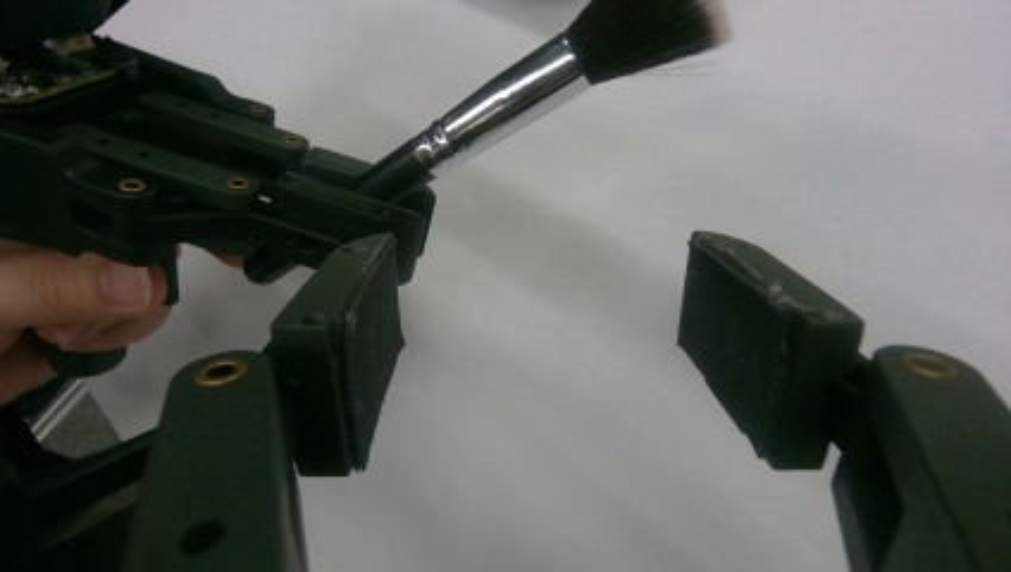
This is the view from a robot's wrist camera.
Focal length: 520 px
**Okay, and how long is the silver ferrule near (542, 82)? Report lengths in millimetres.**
46 mm

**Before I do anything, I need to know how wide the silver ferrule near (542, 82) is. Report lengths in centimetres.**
1.3 cm

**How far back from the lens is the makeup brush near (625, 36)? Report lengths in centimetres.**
11.3 cm

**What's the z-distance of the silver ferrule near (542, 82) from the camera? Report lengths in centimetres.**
12.2 cm

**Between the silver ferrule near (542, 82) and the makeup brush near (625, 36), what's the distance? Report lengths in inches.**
0.8 in

